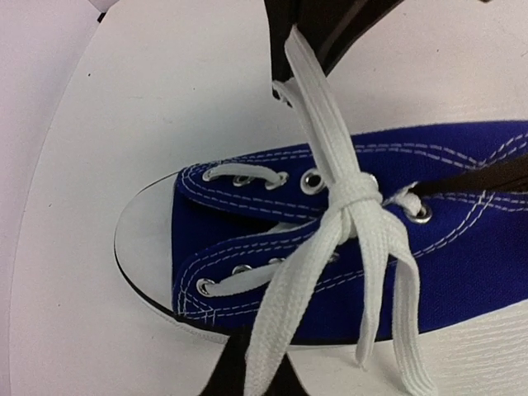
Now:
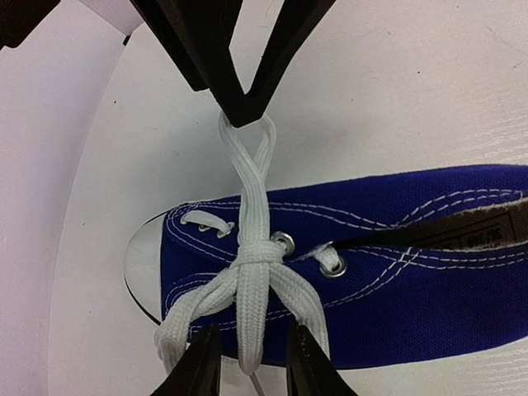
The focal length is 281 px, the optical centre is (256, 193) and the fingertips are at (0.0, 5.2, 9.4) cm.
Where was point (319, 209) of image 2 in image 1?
[406, 147]
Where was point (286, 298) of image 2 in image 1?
[393, 243]
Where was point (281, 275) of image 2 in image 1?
[385, 216]
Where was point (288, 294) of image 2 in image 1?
[393, 240]
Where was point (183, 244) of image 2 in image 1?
[211, 203]
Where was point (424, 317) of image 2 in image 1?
[499, 261]
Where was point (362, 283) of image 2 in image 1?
[450, 227]
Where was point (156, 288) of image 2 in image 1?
[165, 265]
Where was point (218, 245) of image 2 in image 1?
[270, 197]
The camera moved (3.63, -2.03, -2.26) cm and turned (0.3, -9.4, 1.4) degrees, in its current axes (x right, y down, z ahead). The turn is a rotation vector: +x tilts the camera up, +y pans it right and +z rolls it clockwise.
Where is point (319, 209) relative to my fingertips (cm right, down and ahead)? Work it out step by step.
Same point in image 1: (406, 147)
Lens distortion: too large to triangulate
Estimated depth ≈ 9.0 cm
Right of the camera = (x − centre x) × depth / focal length = (319 − 256) × 9.0 / 281 = 2.0 cm
Down from the camera = (y − centre y) × depth / focal length = (209 − 193) × 9.0 / 281 = 0.5 cm
From the fingertips = (right, down, depth) − fingertips = (2.0, 0.5, 9.0) − (0.0, 5.2, 9.4) = (2.0, -4.7, -0.4) cm
Would the fingertips close on that exact spot? no
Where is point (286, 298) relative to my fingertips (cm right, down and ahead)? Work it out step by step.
Same point in image 1: (393, 243)
Lens distortion: large, but it has little effect on this depth
With the camera's turn undone = (393, 243) rotated by (-0.3, 9.4, -1.4) degrees = (457, 245)
Parallax in x = 457 − 286 = 171 px
Pixels from centre = 457 − 256 = 201 px
Depth = (focal length × move right − pixels from centre × move ahead) / parallax = (281 × 3.63 − 201 × (-2.26)) / 171 = (1020.03 − (-454.26)) / 171 = 1474.29 / 171 = 8.6 cm
Right of the camera ≈ 1.0 cm
Down from the camera ≈ 3.4 cm
From the fingertips = (right, down, depth) − fingertips = (1.0, 3.4, 8.6) − (0.0, 5.2, 9.4) = (1.0, -1.8, -0.8) cm
Would the fingertips close on that exact spot? no
